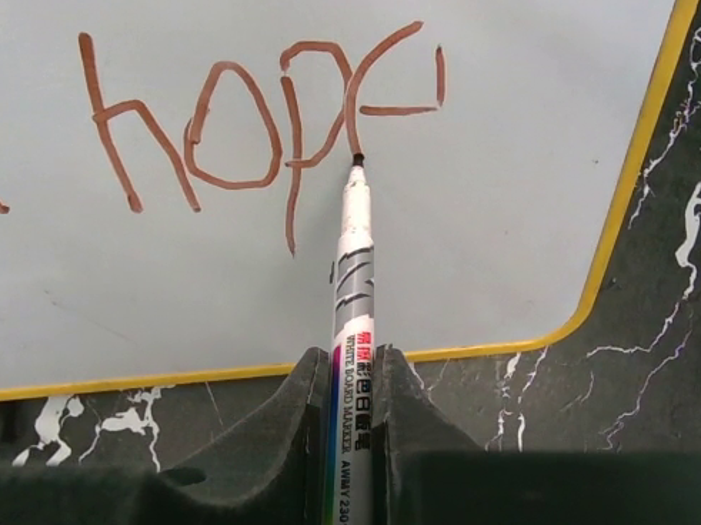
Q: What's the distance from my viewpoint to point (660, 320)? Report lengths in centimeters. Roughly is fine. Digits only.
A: 30
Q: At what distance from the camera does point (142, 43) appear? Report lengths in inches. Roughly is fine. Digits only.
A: 6
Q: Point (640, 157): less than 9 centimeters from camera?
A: No
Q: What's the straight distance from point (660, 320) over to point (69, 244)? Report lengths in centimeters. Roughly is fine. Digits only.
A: 26
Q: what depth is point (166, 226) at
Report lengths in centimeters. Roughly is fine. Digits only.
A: 20
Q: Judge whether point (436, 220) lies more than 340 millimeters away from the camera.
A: No
